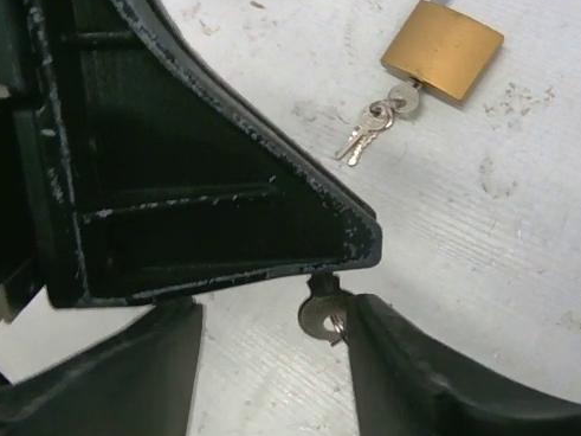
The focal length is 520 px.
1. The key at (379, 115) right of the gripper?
Yes.
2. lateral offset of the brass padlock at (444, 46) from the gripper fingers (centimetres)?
Right: 9.9 cm.
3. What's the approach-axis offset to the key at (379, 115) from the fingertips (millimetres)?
186 mm.
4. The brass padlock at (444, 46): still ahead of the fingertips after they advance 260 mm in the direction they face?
No.
